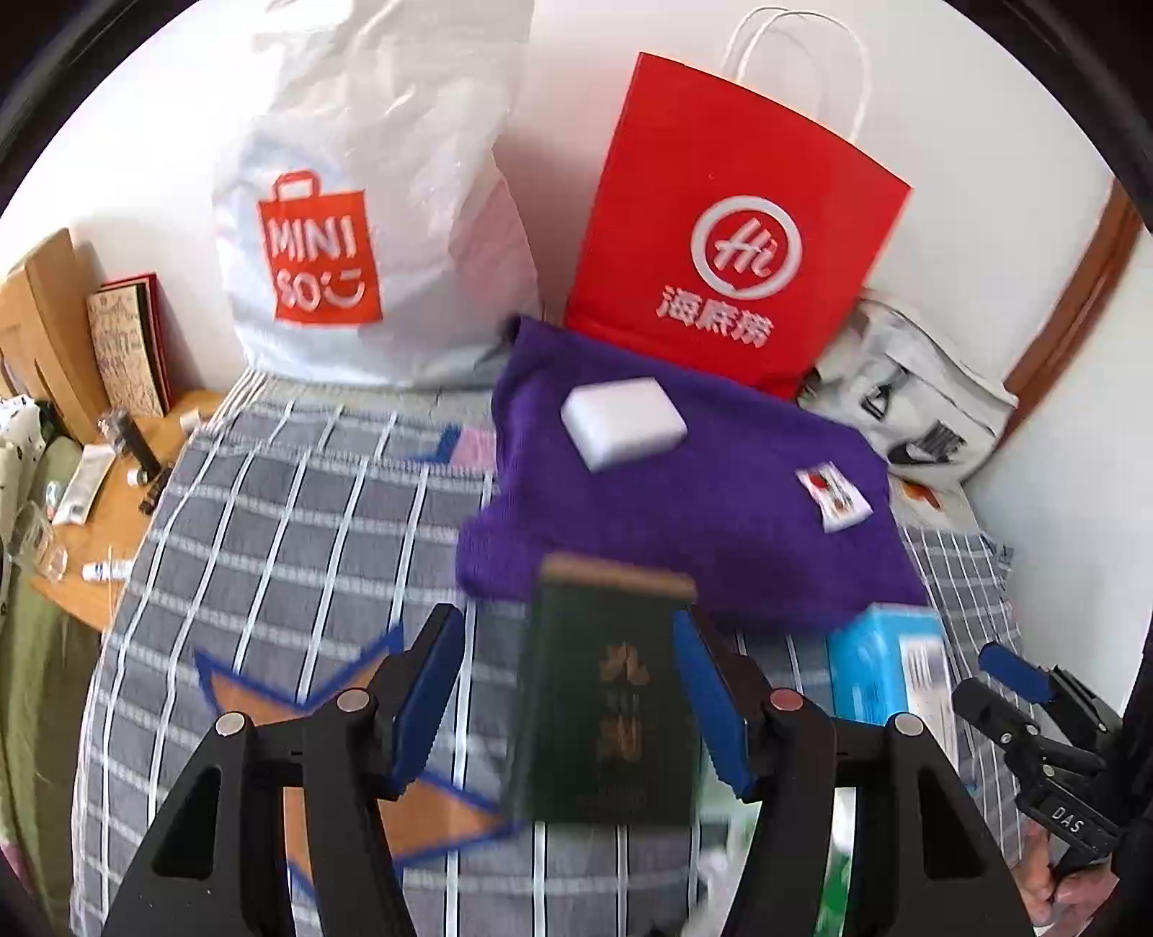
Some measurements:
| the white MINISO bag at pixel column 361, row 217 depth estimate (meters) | 0.175 |
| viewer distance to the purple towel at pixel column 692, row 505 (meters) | 0.313 |
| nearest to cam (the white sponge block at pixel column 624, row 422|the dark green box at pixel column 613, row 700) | dark green box |
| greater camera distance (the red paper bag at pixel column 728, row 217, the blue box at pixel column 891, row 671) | red paper bag |
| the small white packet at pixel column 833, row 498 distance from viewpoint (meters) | 0.349 |
